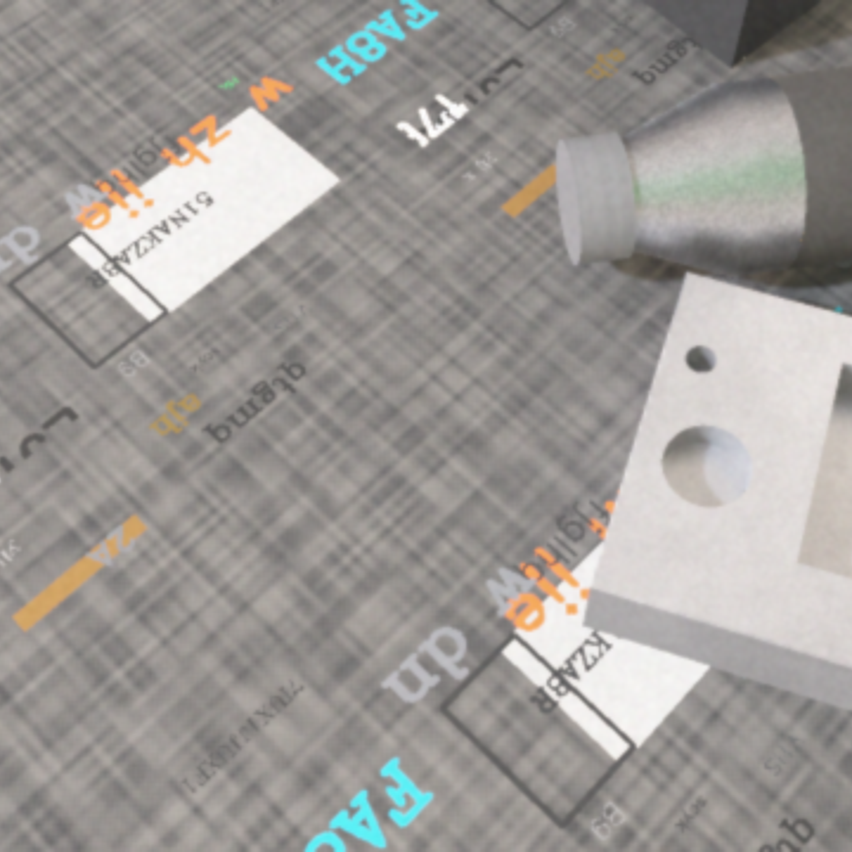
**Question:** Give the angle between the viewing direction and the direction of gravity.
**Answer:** 27°.

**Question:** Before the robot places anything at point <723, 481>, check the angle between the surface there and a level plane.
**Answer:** 0°.

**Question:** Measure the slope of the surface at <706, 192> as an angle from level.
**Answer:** 47°.

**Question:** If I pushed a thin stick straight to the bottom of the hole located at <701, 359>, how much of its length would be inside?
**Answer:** 0.7 centimeters.

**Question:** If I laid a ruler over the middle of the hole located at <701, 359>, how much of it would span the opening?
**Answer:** 0.7 centimeters.

